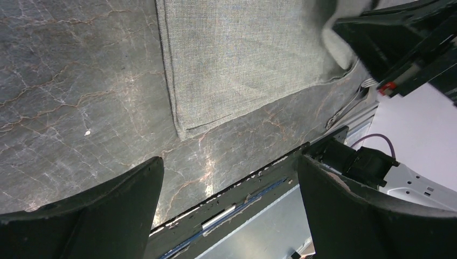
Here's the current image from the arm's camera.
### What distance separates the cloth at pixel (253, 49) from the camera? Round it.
27cm

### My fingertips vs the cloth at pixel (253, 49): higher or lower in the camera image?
lower

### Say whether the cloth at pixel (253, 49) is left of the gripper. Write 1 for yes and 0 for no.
0

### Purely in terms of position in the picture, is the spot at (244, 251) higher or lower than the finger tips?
lower

